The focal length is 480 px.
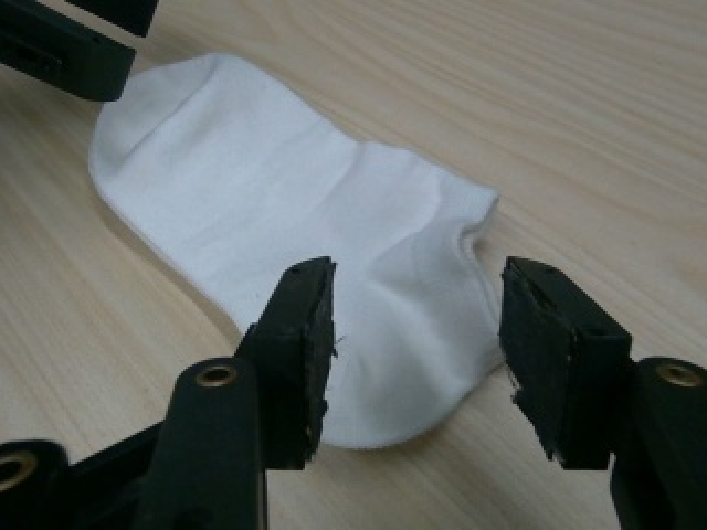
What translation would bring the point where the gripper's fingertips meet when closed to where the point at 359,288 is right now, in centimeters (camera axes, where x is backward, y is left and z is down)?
(-3.6, 1.3, 0.1)

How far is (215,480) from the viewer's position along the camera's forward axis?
5.1 cm

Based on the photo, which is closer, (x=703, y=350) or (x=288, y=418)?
(x=288, y=418)

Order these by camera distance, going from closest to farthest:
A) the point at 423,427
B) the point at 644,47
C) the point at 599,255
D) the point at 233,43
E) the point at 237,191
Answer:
1. the point at 423,427
2. the point at 599,255
3. the point at 237,191
4. the point at 644,47
5. the point at 233,43

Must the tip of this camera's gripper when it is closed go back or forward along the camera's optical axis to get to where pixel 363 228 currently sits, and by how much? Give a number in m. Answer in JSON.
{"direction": "forward", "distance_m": 0.049}

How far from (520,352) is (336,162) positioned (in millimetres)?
114

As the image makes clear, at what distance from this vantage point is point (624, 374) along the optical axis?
68 millimetres

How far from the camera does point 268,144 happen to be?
186mm

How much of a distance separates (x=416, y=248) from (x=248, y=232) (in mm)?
61

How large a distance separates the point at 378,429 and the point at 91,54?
16.3 centimetres

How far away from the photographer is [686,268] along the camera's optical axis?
15.0cm

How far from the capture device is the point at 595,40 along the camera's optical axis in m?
0.21

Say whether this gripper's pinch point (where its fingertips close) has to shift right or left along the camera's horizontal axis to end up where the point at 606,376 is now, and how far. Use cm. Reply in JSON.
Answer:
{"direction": "right", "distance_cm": 2.2}

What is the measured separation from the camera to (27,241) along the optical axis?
0.611 ft

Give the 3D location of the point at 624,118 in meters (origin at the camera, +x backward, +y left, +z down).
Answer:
(-0.186, -0.109, -0.059)

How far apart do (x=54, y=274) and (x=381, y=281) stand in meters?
0.12

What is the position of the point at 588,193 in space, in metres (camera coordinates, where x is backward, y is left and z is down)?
(-0.169, -0.085, -0.026)

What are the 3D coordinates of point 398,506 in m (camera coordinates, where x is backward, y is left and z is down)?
(-0.125, -0.012, 0.064)

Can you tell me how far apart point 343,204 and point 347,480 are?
88 mm

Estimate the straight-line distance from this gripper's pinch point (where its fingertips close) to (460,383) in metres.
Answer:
0.04

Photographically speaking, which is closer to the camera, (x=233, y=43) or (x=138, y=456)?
(x=138, y=456)

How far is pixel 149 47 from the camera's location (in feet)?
0.80

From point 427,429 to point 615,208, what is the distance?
0.10 meters

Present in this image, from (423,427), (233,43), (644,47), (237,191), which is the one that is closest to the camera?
(423,427)

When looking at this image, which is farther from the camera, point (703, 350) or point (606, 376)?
point (703, 350)

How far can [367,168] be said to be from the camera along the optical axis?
0.562 ft

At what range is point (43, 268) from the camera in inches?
7.04
